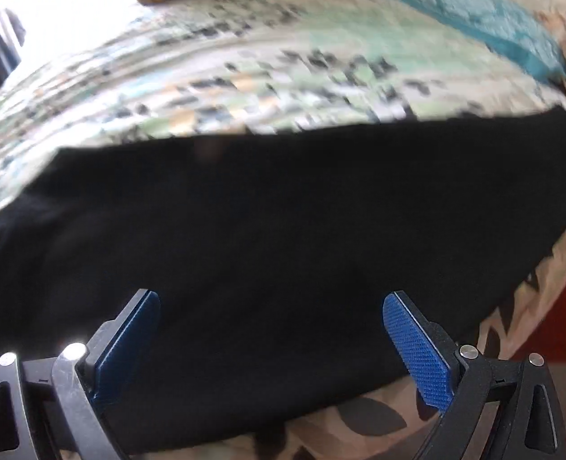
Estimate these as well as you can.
**Question:** Report the depth value at the point at (136,419). Report lengths in mm.
**Answer:** 105

**Question:** whether the point at (276,405) is farther from the viewer than the point at (68,234)
Return a boolean.
**Answer:** False

**Question:** Ranking the point at (421,40) and the black pants at (255,249) by distance from the camera, which comes out farther?
**Answer:** point at (421,40)

**Question:** Where along the depth axis is the point at (342,211), counting from the camera in mm?
**Answer:** 180

**Question:** At what distance from the camera does the point at (80,233) appear in mm?
**Answer:** 160

**Question:** I'd like the distance from the camera to the point at (151,242). Report lengths in mm.
**Answer:** 163

